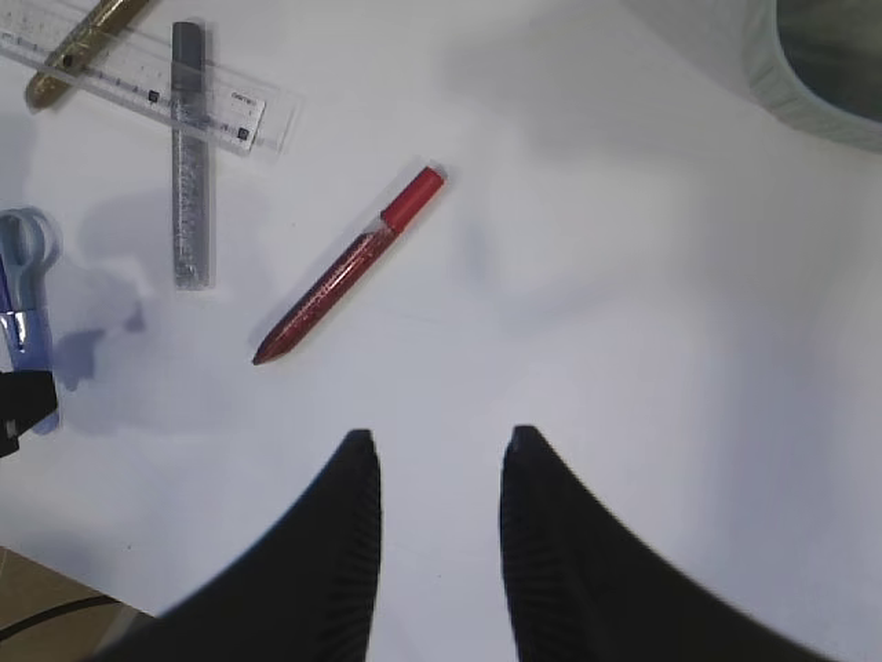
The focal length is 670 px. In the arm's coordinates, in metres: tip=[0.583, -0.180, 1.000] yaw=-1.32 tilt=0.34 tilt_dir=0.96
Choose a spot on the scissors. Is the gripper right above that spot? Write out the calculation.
Scissors: at (29, 242)
Where the gripper would land: (525, 285)
Gap right in the picture ~ -0.269 m
Gap up in the picture ~ 0.014 m
Picture right, in the arm's axes = (cos(yaw), sin(yaw)) = (cos(-1.32), sin(-1.32)) = (0.248, -0.969)
Picture up, in the arm's axes = (-sin(yaw), cos(yaw)) = (0.969, 0.248)
Move = gap right * picture right + gap up * picture up = -0.269 * (0.248, -0.969) + 0.014 * (0.969, 0.248) = (-0.053, 0.264) m
New position = tip + move = (0.583, -0.180) + (-0.053, 0.264) = (0.530, 0.084) m
Length of the move = sqrt((-0.053)**2 + 0.264**2) = 0.269 m
Lined up (within 0.02 m)? 0.269 >= 0.02, so no
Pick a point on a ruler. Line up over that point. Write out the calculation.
Ruler: at (252, 113)
Where the gripper would land: (525, 285)
Gap right in the picture ~ -0.132 m
Gap up in the picture ~ 0.079 m
Picture right, in the arm's axes = (cos(yaw), sin(yaw)) = (cos(-1.32), sin(-1.32)) = (0.248, -0.969)
Picture up, in the arm's axes = (-sin(yaw), cos(yaw)) = (0.969, 0.248)
Move = gap right * picture right + gap up * picture up = -0.132 * (0.248, -0.969) + 0.079 * (0.969, 0.248) = (0.044, 0.147) m
New position = tip + move = (0.583, -0.180) + (0.044, 0.147) = (0.627, -0.033) m
Length of the move = sqrt(0.044**2 + 0.147**2) = 0.153 m
Lined up already (within 0.02 m)? 0.153 >= 0.02, so no
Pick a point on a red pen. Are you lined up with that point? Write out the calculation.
Red pen: at (396, 217)
Where the gripper would land: (525, 285)
Gap right in the picture ~ -0.061 m
Gap up in the picture ~ 0.031 m
Picture right, in the arm's axes = (cos(yaw), sin(yaw)) = (cos(-1.32), sin(-1.32)) = (0.248, -0.969)
Picture up, in the arm's axes = (-sin(yaw), cos(yaw)) = (0.969, 0.248)
Move = gap right * picture right + gap up * picture up = -0.061 * (0.248, -0.969) + 0.031 * (0.969, 0.248) = (0.015, 0.067) m
New position = tip + move = (0.583, -0.180) + (0.015, 0.067) = (0.598, -0.113) m
Length of the move = sqrt(0.015**2 + 0.067**2) = 0.069 m
Lined up (within 0.02 m)? 0.069 >= 0.02, so no
